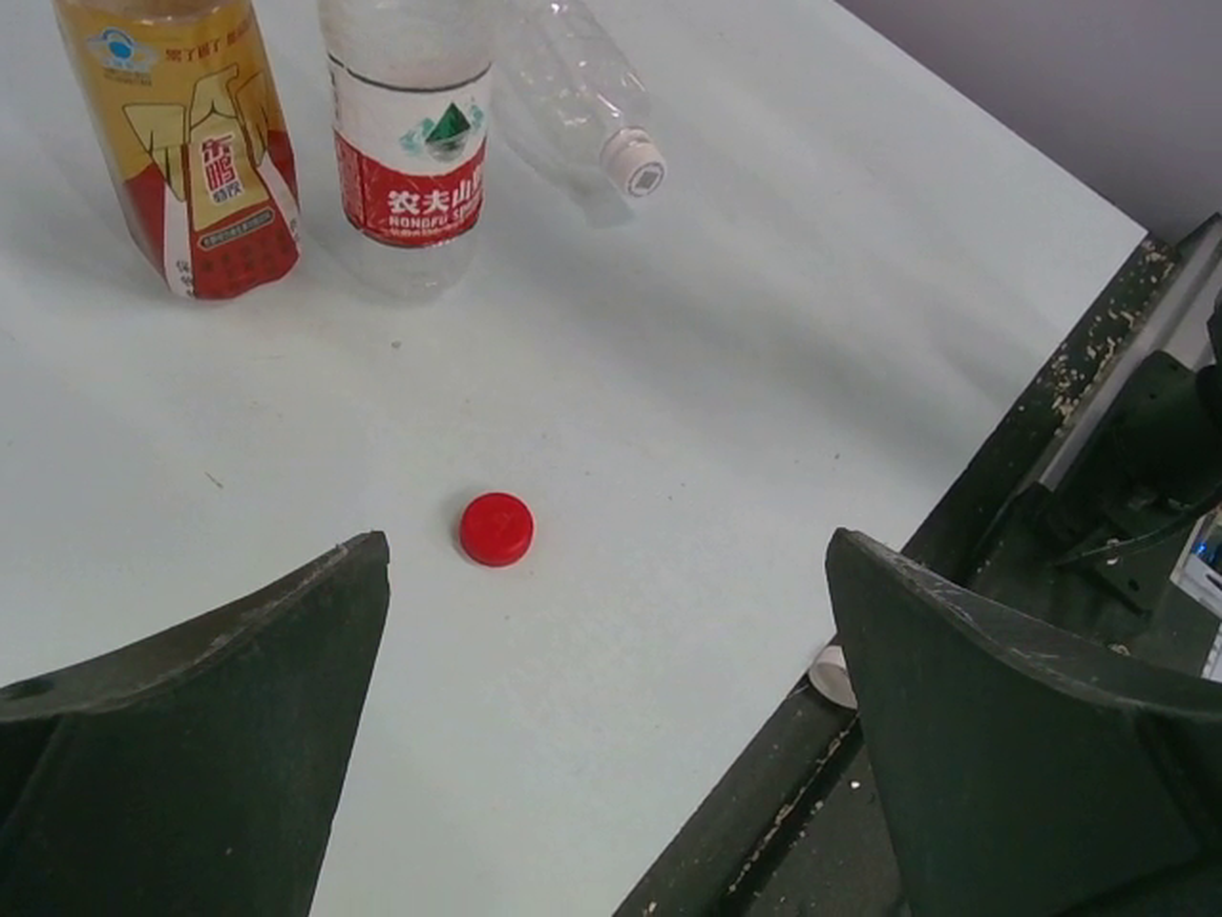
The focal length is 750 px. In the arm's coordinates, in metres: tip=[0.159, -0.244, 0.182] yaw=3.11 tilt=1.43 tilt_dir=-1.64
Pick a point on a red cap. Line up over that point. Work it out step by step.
Red cap: pixel (499, 524)
Spot straight below the gripper: (513, 730)
Offset right in the image ≈ -0.013 m
Offset up in the image ≈ 0.083 m
Image right, in the arm's axes = (cos(yaw), sin(yaw)) = (cos(3.11), sin(3.11)) = (-1.000, 0.032)
Image up, in the arm's axes = (-sin(yaw), cos(yaw)) = (-0.032, -1.000)
Move = offset right × image right + offset up × image up = -0.013 × (-1.000, 0.032) + 0.083 × (-0.032, -1.000) = (0.010, -0.083) m
New position = tip + move = (0.159, -0.244) + (0.010, -0.083) = (0.169, -0.327) m
Distance to move = √(0.010² + (-0.083)²) = 0.084 m
Lined up before moving (within 0.02 m)? 0.084 ≥ 0.02, so no
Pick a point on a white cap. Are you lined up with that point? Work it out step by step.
White cap: pixel (634, 163)
Spot straight below the gripper: (513, 730)
Offset right in the image ≈ 0.042 m
Offset up in the image ≈ 0.290 m
Image right, in the arm's axes = (cos(yaw), sin(yaw)) = (cos(3.11), sin(3.11)) = (-1.000, 0.032)
Image up, in the arm's axes = (-sin(yaw), cos(yaw)) = (-0.032, -1.000)
Move = offset right × image right + offset up × image up = 0.042 × (-1.000, 0.032) + 0.290 × (-0.032, -1.000) = (-0.051, -0.289) m
New position = tip + move = (0.159, -0.244) + (-0.051, -0.289) = (0.108, -0.533) m
Distance to move = √((-0.051)² + (-0.289)²) = 0.293 m
Lined up (within 0.02 m)? 0.293 ≥ 0.02, so no
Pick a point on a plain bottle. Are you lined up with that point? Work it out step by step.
Plain bottle: pixel (409, 58)
Spot straight below the gripper: (513, 730)
Offset right in the image ≈ -0.066 m
Offset up in the image ≈ 0.199 m
Image right, in the arm's axes = (cos(yaw), sin(yaw)) = (cos(3.11), sin(3.11)) = (-1.000, 0.032)
Image up, in the arm's axes = (-sin(yaw), cos(yaw)) = (-0.032, -1.000)
Move = offset right × image right + offset up × image up = -0.066 × (-1.000, 0.032) + 0.199 × (-0.032, -1.000) = (0.060, -0.201) m
New position = tip + move = (0.159, -0.244) + (0.060, -0.201) = (0.219, -0.445) m
Distance to move = √(0.060² + (-0.201)²) = 0.210 m
Lined up (within 0.02 m)? 0.210 ≥ 0.02, so no
